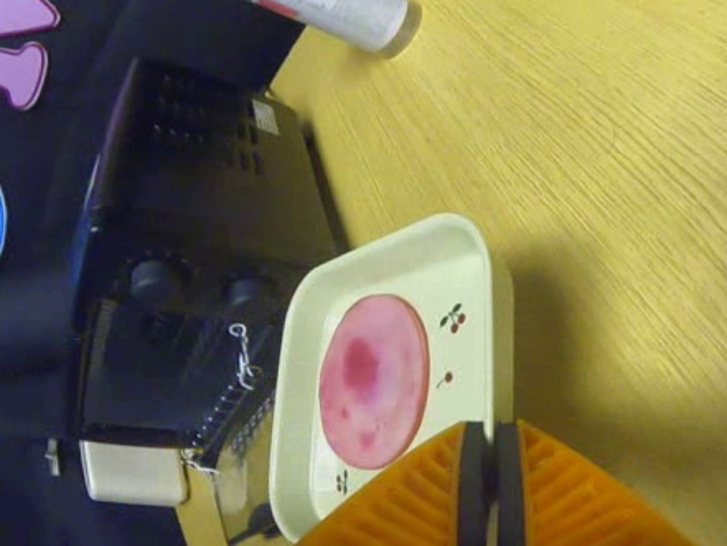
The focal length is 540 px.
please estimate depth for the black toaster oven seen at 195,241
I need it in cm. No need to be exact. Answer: 32 centimeters.
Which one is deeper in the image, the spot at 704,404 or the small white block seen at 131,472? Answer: The small white block seen at 131,472 is the more distant one.
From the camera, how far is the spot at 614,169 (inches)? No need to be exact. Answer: I'd say 9 inches.
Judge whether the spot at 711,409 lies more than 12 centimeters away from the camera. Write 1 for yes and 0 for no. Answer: 1
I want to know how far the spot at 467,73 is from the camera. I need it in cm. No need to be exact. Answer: Somewhere near 33 centimeters.
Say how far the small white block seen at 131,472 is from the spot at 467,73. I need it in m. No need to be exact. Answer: ~0.74 meters
